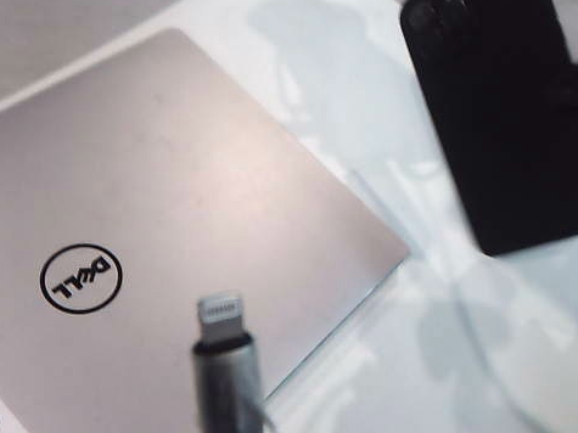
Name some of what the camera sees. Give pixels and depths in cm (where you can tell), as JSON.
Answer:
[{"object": "plug", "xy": [220, 309]}, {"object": "black phone", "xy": [506, 94], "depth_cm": 30.5}]

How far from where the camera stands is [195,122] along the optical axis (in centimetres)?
35.8

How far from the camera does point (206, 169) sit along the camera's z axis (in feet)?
1.125

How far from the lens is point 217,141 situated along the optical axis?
1.164 feet

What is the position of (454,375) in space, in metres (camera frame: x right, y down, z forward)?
(0.102, 0.098, 0.336)

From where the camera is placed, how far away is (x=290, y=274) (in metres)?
0.322

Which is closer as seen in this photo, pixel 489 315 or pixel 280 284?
pixel 280 284

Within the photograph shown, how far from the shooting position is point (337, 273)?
0.331 m

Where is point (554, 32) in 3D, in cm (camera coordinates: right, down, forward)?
(14.1, -9.8, 29.8)

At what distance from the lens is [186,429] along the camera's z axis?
26.9cm

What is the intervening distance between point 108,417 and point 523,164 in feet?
0.828

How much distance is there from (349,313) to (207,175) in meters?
0.120

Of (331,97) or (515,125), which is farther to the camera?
(331,97)

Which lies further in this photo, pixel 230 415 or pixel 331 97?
pixel 331 97

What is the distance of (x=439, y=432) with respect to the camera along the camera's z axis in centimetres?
31.7

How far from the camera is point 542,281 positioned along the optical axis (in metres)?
0.384

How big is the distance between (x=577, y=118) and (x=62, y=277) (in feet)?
0.933

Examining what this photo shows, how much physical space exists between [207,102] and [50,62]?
38.33 inches
